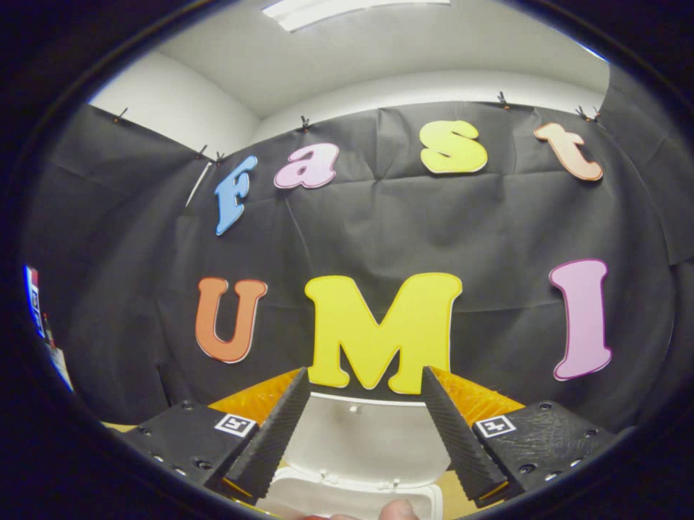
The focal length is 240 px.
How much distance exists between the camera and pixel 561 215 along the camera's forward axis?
0.36m

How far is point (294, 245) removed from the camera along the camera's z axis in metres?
0.60

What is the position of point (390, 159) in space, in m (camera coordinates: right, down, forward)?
(0.117, -0.329, 0.600)

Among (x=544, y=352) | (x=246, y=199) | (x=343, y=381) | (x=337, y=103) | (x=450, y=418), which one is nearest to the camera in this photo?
(x=450, y=418)

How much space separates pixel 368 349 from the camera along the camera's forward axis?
0.46m

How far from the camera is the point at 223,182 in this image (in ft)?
2.88

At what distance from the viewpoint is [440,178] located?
0.53 meters

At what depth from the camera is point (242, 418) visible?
0.07 m

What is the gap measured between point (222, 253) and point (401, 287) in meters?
0.61

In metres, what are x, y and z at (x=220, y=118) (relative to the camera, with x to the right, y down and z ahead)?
(-1.061, -1.281, 1.286)

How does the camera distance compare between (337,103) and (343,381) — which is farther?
(337,103)

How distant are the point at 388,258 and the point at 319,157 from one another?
1.555ft

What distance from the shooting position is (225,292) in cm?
64.7

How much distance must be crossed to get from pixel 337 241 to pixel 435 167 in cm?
34.3

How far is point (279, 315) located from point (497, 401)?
0.55 meters

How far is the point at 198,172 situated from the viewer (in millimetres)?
940

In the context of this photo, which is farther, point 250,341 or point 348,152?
point 348,152

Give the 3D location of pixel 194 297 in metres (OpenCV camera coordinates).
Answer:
(-0.553, 0.143, 0.687)

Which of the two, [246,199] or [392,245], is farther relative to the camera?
[246,199]

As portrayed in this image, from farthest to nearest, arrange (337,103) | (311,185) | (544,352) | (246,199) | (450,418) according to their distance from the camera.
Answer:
1. (337,103)
2. (246,199)
3. (311,185)
4. (544,352)
5. (450,418)

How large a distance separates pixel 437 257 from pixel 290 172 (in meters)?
0.57

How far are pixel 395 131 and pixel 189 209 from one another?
0.94 m

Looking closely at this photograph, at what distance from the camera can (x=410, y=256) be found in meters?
0.49
